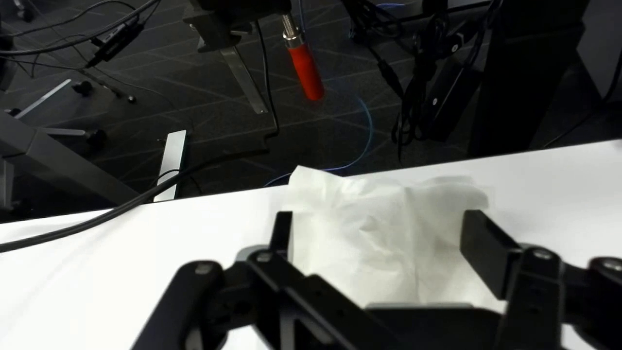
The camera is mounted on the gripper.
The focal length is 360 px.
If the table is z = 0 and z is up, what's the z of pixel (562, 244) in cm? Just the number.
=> 0.0
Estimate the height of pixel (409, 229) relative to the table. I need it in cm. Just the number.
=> 1.8
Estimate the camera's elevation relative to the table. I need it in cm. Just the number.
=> 18.5
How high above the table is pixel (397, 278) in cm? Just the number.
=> 1.7
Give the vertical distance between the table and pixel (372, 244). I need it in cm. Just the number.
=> 1.8
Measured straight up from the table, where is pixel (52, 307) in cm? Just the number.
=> 0.0
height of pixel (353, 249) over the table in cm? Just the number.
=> 1.7
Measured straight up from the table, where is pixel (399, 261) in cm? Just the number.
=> 1.7
